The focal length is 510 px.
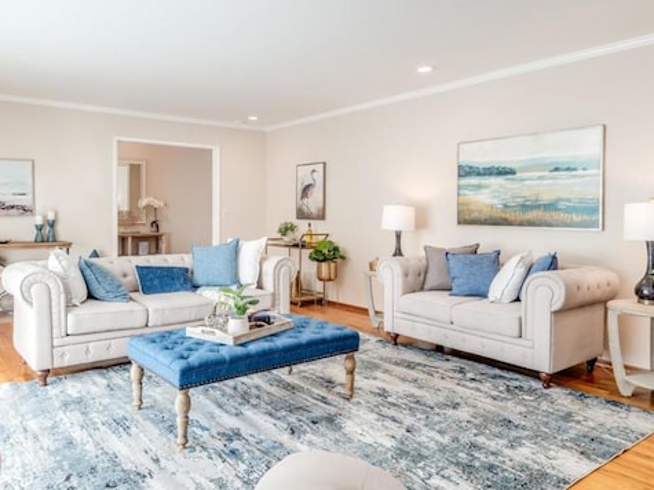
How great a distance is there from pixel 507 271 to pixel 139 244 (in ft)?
20.9

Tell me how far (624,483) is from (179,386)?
2.16 meters

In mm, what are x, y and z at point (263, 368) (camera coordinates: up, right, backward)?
(-704, -369, -2947)

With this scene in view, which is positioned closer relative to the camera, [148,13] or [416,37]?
[148,13]

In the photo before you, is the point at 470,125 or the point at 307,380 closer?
the point at 307,380

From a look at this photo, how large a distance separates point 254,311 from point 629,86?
11.0ft

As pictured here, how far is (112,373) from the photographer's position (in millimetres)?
3816

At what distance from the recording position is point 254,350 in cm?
292

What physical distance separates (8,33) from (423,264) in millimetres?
3992

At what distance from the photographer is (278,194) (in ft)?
25.3

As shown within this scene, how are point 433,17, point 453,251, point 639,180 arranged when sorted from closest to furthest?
1. point 433,17
2. point 639,180
3. point 453,251

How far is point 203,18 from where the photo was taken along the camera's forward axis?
3.34 meters

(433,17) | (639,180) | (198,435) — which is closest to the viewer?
(198,435)

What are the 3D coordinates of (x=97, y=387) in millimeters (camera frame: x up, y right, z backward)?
(-995, -1613, -3515)

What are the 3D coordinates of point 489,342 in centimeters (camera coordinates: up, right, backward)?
(-74, 125, -409)

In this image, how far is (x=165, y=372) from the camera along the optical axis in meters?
2.71

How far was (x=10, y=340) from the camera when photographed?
470cm

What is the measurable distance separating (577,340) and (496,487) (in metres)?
1.89

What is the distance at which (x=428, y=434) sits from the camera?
2954mm

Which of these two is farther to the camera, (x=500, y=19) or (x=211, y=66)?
(x=211, y=66)

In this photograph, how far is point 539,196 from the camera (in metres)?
4.63

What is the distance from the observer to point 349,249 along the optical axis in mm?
6560

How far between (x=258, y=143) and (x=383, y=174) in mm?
2612
